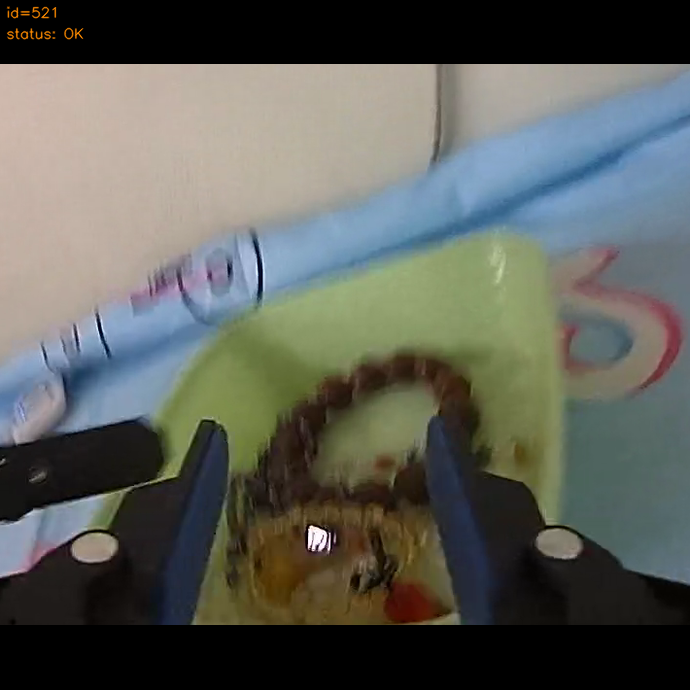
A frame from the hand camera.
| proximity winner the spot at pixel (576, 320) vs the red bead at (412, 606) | red bead at (412, 606) |
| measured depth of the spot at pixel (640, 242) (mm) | 271 |
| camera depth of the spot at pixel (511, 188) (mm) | 341 |
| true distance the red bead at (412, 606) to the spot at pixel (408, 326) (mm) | 130 |
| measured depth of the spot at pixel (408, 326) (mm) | 270 |
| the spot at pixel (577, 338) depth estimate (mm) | 250 |
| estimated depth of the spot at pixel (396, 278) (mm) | 264 |
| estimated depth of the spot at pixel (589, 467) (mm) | 198 |
